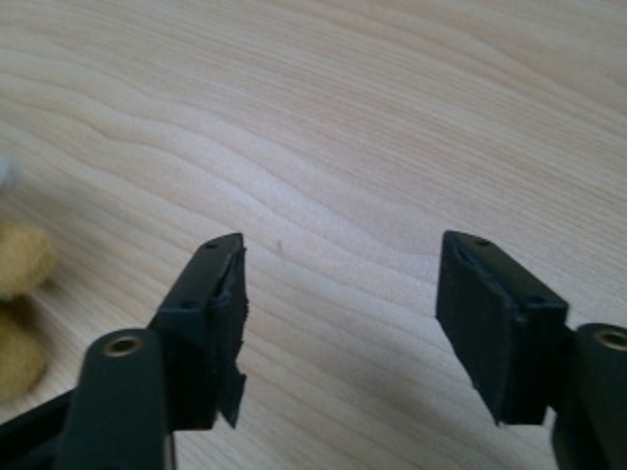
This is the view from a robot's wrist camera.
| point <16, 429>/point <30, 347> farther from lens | point <30, 347> |
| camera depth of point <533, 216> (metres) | 0.15 |
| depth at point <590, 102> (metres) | 0.17 |
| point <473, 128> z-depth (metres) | 0.17 |
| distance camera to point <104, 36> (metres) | 0.22 |
